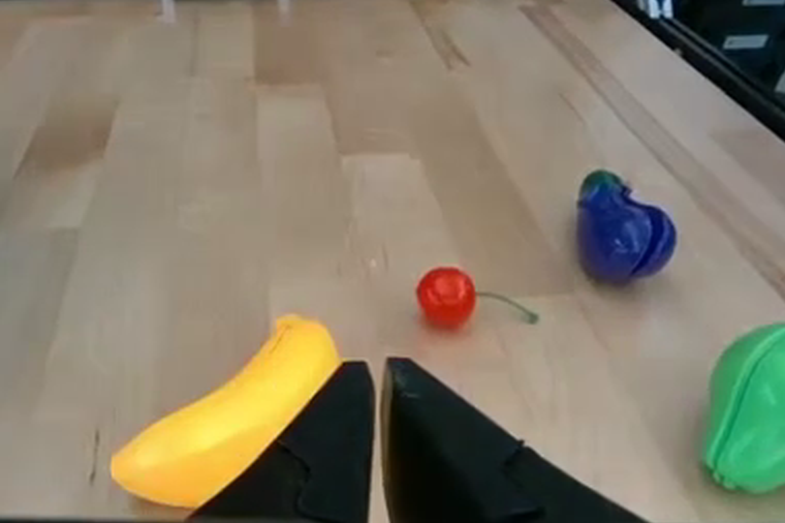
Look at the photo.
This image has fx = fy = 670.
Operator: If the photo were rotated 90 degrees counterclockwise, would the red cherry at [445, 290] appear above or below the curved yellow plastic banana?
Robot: Above
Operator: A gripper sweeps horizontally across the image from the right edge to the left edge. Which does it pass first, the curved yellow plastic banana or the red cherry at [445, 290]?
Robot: The red cherry
